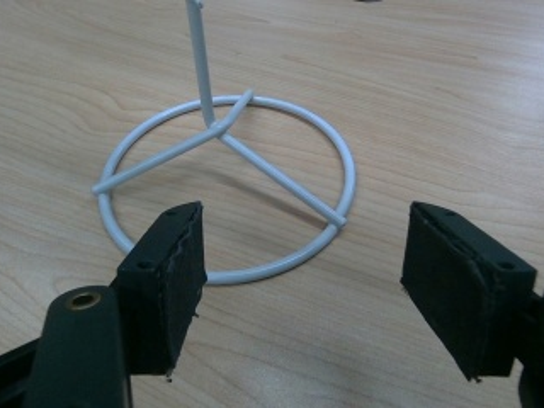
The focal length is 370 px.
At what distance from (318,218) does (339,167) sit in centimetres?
3.8

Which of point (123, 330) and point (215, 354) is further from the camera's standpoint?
point (215, 354)

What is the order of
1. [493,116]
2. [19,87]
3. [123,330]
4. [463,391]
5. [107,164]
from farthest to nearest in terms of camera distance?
[19,87] > [493,116] > [107,164] > [463,391] > [123,330]

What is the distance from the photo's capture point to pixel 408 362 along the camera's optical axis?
13.8cm

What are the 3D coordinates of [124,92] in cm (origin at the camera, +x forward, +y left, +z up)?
(25.5, 10.2, 7.7)

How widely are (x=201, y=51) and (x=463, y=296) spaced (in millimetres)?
137

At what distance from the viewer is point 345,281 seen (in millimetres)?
160

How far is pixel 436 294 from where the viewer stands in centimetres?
8.8

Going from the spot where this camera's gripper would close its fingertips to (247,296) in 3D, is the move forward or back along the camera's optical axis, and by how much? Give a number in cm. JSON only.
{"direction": "forward", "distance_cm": 4.4}

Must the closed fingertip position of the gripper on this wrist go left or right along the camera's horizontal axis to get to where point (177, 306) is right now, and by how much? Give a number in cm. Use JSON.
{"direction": "left", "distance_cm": 2.9}

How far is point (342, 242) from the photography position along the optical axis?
6.84 inches

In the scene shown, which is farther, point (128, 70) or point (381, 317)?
point (128, 70)

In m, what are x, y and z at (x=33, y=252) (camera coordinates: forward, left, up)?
(0.170, 0.110, -0.022)

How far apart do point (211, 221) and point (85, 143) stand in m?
0.100

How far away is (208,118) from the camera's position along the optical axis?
7.14 inches

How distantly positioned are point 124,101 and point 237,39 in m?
0.112

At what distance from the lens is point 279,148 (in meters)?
0.216

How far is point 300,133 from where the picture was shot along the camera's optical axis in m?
0.225

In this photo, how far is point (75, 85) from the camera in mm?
261

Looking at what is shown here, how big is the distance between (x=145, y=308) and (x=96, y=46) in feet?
0.983

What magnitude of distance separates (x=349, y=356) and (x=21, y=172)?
196 mm

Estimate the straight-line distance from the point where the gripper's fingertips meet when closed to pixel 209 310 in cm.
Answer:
6.5

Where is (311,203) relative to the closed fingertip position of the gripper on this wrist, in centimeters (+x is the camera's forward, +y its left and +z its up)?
(6.2, -1.0, 0.7)

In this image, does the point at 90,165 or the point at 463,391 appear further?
the point at 90,165

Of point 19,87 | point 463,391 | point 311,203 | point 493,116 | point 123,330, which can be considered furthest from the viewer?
point 19,87

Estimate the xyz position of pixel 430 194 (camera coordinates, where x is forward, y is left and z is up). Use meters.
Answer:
(0.193, -0.083, 0.005)

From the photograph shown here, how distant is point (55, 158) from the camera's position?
8.32 inches
